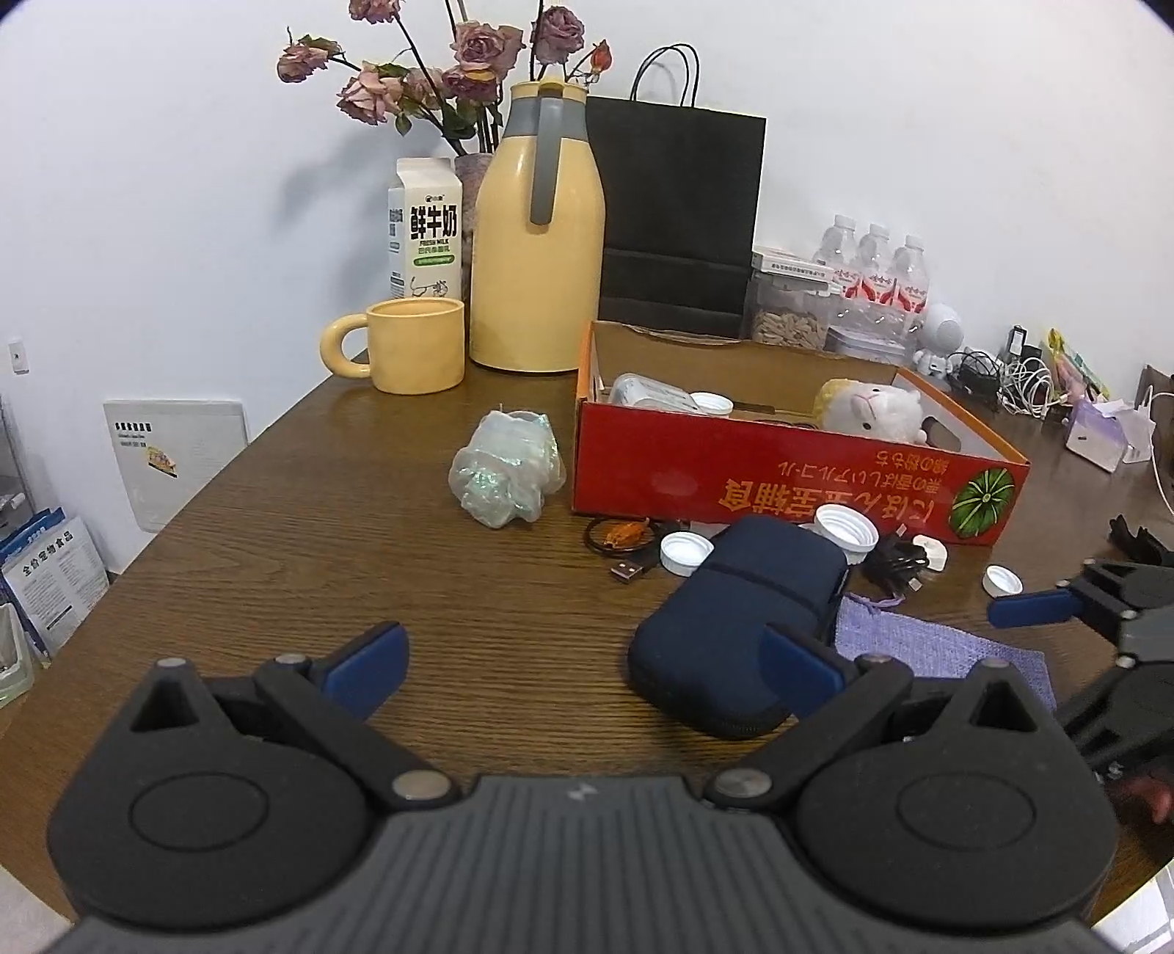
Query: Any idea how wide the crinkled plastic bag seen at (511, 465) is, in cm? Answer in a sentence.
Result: I'd put it at 5.3 cm.
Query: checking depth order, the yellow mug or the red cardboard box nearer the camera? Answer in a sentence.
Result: The red cardboard box sits closer.
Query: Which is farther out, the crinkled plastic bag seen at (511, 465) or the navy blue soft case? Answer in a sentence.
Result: That's the crinkled plastic bag.
